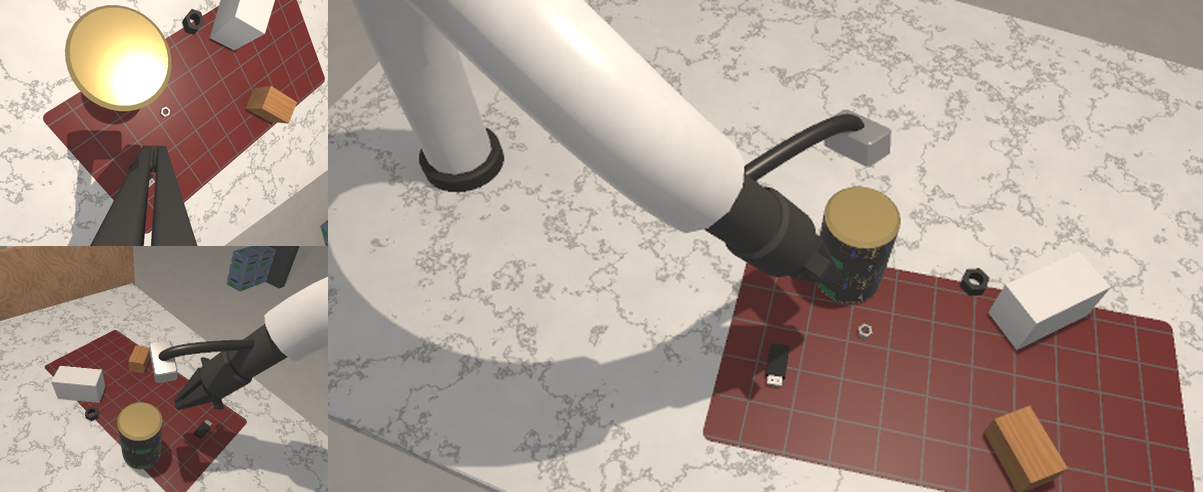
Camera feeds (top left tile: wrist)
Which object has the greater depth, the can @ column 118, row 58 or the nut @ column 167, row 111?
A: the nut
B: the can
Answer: A: the nut
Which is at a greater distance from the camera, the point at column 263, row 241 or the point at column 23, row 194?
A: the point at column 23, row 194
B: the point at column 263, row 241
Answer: B: the point at column 263, row 241
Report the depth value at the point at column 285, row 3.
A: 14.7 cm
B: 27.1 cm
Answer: B: 27.1 cm
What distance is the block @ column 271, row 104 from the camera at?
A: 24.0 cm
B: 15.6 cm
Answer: A: 24.0 cm
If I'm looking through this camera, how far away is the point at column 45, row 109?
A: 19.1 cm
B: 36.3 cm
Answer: A: 19.1 cm
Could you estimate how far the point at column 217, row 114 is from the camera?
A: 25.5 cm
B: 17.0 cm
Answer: A: 25.5 cm
